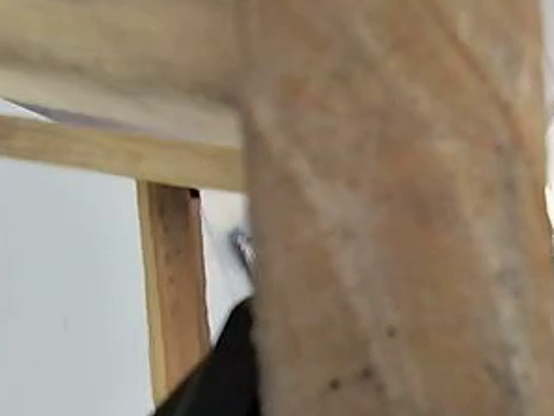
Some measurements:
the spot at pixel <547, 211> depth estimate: 0.056 meters.
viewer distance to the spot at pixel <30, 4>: 0.088 meters.
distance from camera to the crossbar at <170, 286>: 0.141 meters.
